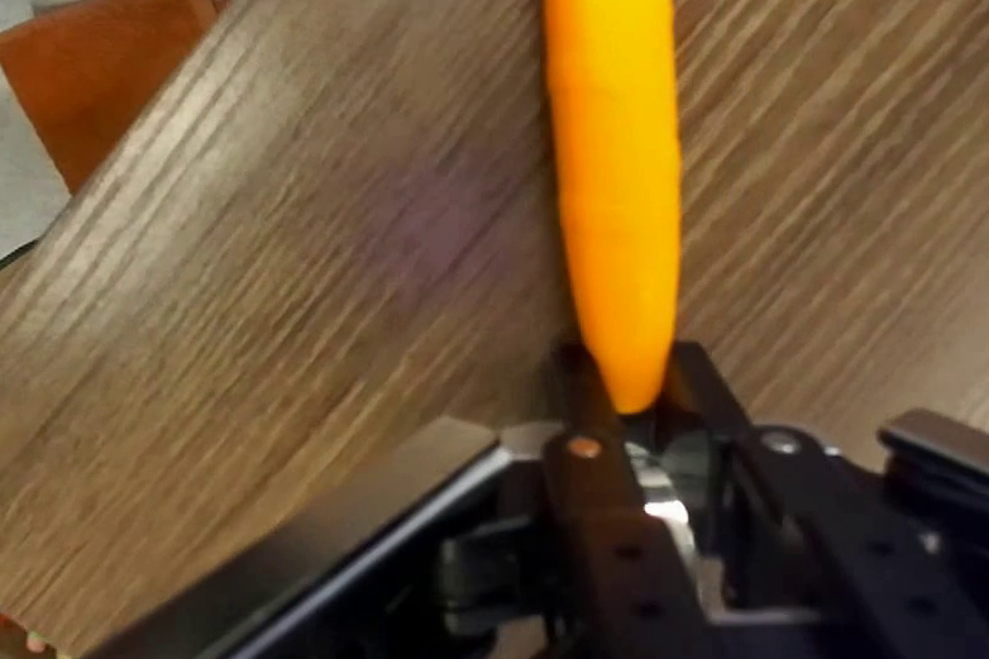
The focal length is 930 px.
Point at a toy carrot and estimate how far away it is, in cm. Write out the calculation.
Location: (614, 99)
Edges: (552, 132), (678, 126)
Apparent span = sqrt((678 - 552)^2 + (132 - 126)^2) = 126 px
True span ≈ 2.1 cm
Distance = focal length * true span / apparent span = 930 * 2.1 / 126 = 15.5 cm
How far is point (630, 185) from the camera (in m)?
0.156
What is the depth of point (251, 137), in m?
0.161
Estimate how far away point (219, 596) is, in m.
0.095
